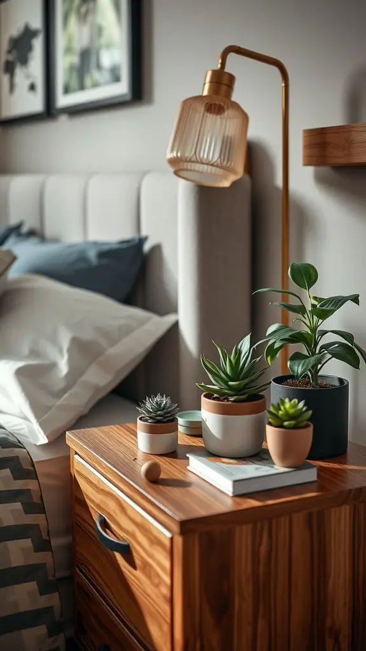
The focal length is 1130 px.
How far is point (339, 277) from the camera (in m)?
2.179
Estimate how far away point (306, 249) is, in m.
2.268
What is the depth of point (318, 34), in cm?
218.2
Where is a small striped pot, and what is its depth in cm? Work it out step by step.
Position in the image: (157, 437)
Opposite edges: (137, 435), (177, 438)
Size in the image = √((177 − 137)² + (438 − 435)²) = 40 px
Physical size ≈ 6.8 cm
Distance = focal length × physical size / size in the image = 1130 × 6.8 / 40 = 192.1 cm
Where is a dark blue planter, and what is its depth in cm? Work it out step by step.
Position in the image: (321, 412)
Opposite edges: (291, 375), (345, 451)
Size in the image = √((345 − 291)² + (451 − 375)²) = 93 px
Physical size ≈ 15.6 cm
Distance = focal length × physical size / size in the image = 1130 × 15.6 / 93 = 189.5 cm
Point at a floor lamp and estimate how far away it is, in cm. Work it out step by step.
Position in the image: (224, 141)
Opposite edges: (208, 71), (284, 370)
Size in the image = √((284 − 208)² + (370 − 71)²) = 309 px
Physical size ≈ 56.2 cm
Distance = focal length × physical size / size in the image = 1130 × 56.2 / 309 = 205.5 cm
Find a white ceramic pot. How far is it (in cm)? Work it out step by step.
Position in the image: (233, 426)
Opposite edges: (202, 424), (265, 429)
Size in the image = √((265 − 202)² + (429 − 424)²) = 63 px
Physical size ≈ 10.5 cm
Distance = focal length × physical size / size in the image = 1130 × 10.5 / 63 = 188.3 cm
